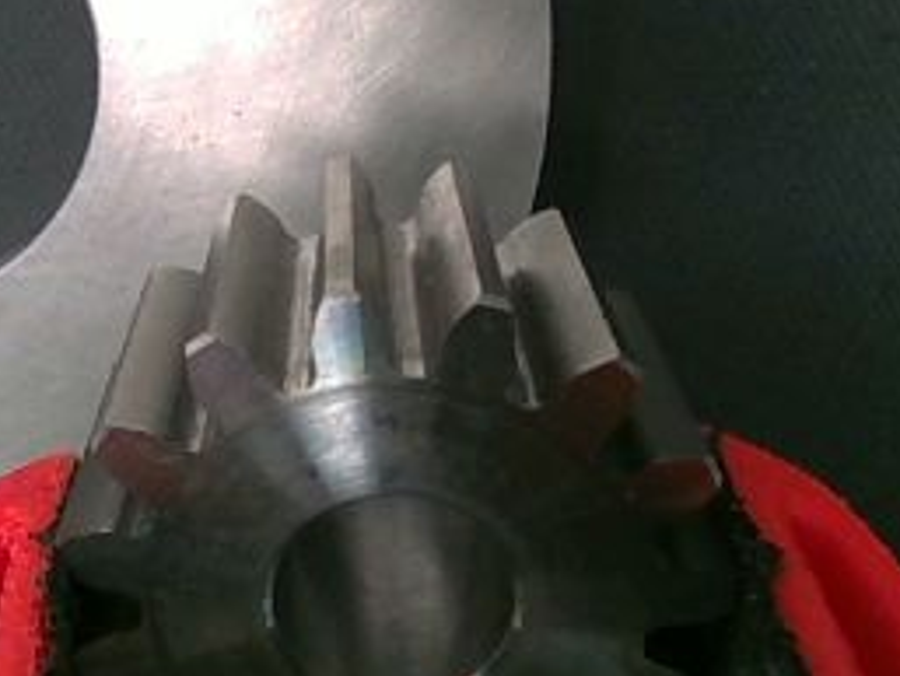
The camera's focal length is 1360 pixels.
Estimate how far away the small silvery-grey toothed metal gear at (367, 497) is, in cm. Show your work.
Real size ≈ 3.8 cm
Opposite edges: (71, 497), (712, 497)
Apparent size = 712 − 71 = 641 px
Depth = focal length × real size ÷ apparent size = 1360 × 3.8 ÷ 641 = 8.1 cm
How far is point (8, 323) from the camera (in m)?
0.135
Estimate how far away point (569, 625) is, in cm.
8.0
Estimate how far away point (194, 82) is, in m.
0.128
